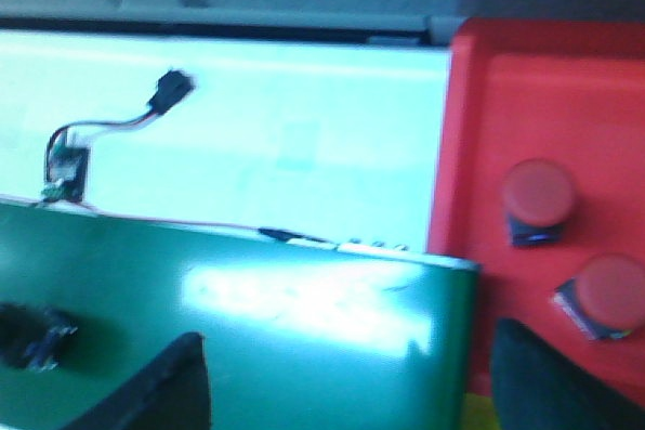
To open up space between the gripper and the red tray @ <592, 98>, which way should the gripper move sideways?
left
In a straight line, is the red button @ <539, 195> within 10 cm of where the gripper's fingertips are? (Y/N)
N.
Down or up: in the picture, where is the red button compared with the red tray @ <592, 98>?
down
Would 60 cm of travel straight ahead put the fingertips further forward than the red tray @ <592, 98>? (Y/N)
Y.
